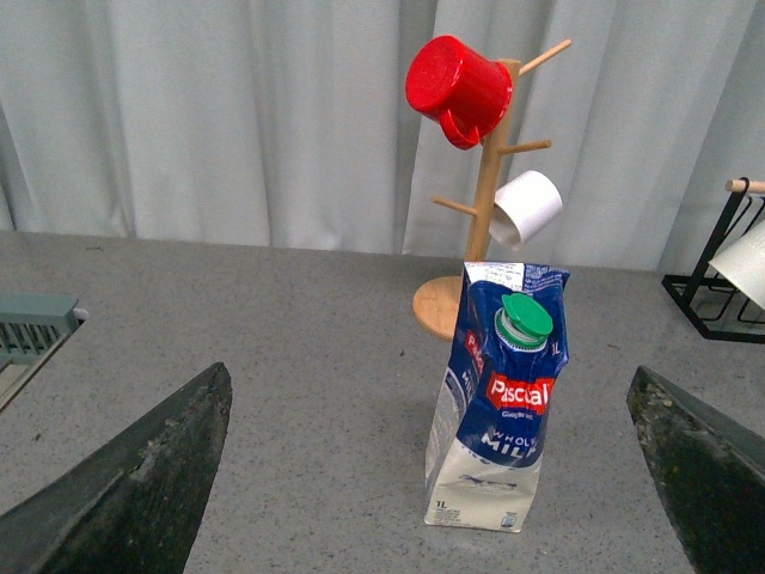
- tool-frame move to the red cup: Right by 0.053 m; up by 0.018 m; forward by 0.344 m
